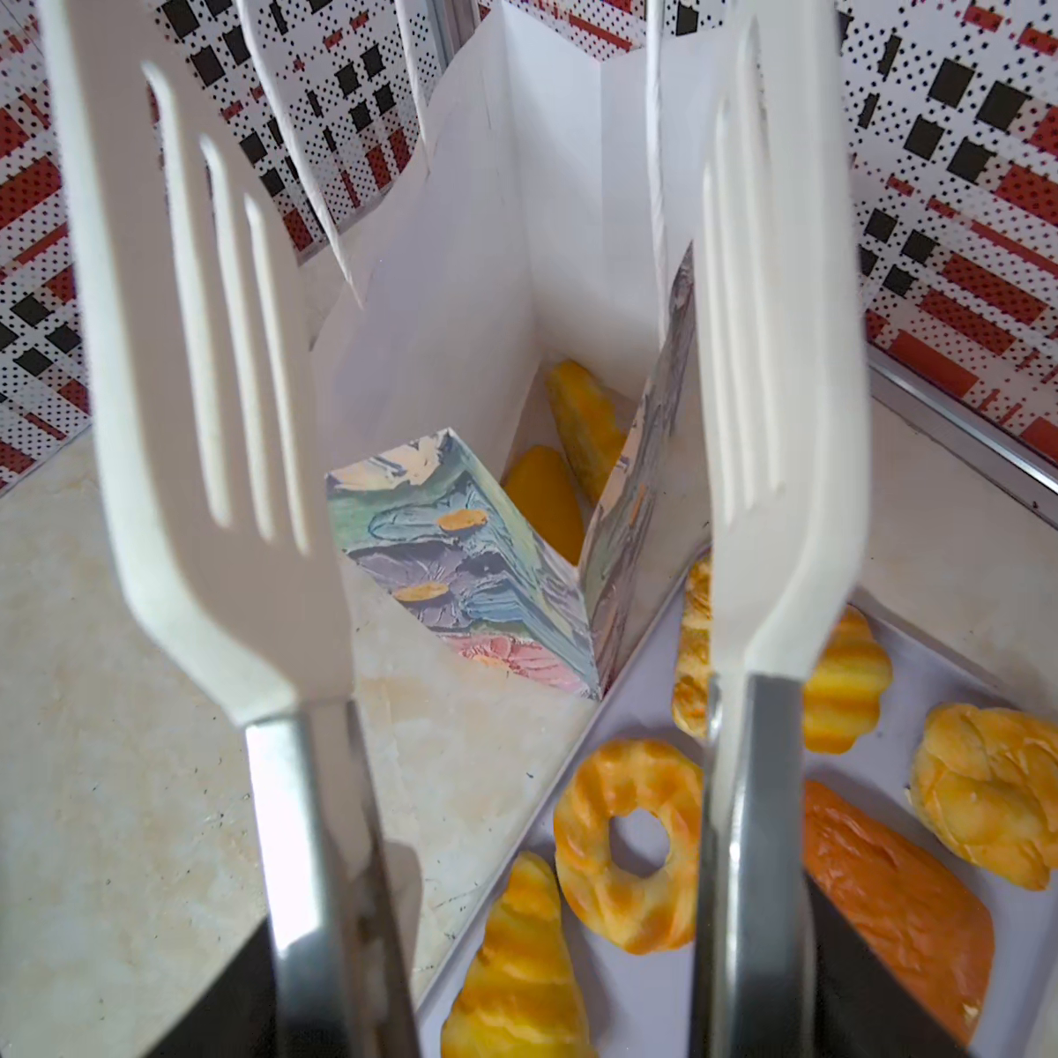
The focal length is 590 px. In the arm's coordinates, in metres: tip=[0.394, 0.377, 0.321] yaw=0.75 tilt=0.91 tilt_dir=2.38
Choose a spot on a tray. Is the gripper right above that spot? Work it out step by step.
Tray: at (633, 986)
Spot straight below the gripper: (574, 825)
Offset right in the image ≈ 0.030 m
Offset up in the image ≈ -0.079 m
Image right, in the arm's axes = (cos(yaw), sin(yaw)) = (cos(0.75), sin(0.75)) = (0.732, 0.682)
Image up, in the arm's axes = (-sin(yaw), cos(yaw)) = (-0.682, 0.732)
Move = offset right × image right + offset up × image up = 0.030 × (0.732, 0.682) + (-0.079) × (-0.682, 0.732) = (0.076, -0.037) m
New position = tip + move = (0.394, 0.377) + (0.076, -0.037) = (0.470, 0.340) m
Distance to move = √(0.076² + (-0.037)²) = 0.085 m
Lined up (within 0.02 m)? 0.085 ≥ 0.02, so no
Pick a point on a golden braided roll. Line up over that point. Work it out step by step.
Golden braided roll: at (633, 773)
Spot straight below the gripper: (574, 825)
Offset right in the image ≈ 0.036 m
Offset up in the image ≈ 0.025 m
Image right, in the arm's axes = (cos(yaw), sin(yaw)) = (cos(0.75), sin(0.75)) = (0.732, 0.682)
Image up, in the arm's axes = (-sin(yaw), cos(yaw)) = (-0.682, 0.732)
Move = offset right × image right + offset up × image up = 0.036 × (0.732, 0.682) + 0.025 × (-0.682, 0.732) = (0.009, 0.043) m
New position = tip + move = (0.394, 0.377) + (0.009, 0.043) = (0.403, 0.420) m
Distance to move = √(0.009² + 0.043²) = 0.044 m
Lined up before the move (within 0.02 m)? 0.044 ≥ 0.02, so no
